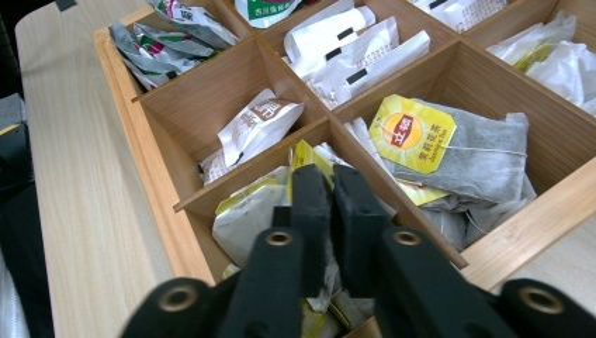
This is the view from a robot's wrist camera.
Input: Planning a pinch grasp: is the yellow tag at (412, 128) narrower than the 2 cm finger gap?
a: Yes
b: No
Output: b
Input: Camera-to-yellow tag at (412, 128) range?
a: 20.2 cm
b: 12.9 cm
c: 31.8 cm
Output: b
